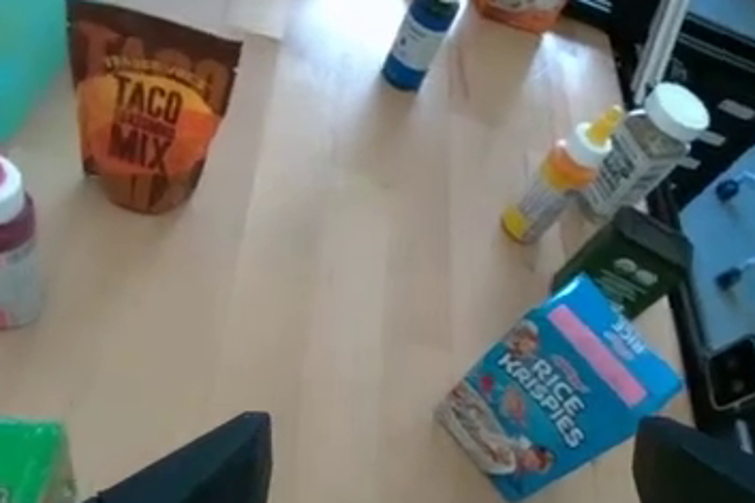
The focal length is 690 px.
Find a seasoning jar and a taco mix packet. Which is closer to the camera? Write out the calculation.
Seasoning jar: pixel (659, 131), depth ≈ 48.7 cm
Taco mix packet: pixel (155, 69), depth ≈ 33.8 cm
Compare the depths: 33.8 < 48.7
Closer: taco mix packet
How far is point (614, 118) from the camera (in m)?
0.433
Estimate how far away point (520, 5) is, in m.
0.646
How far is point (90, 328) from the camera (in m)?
0.362
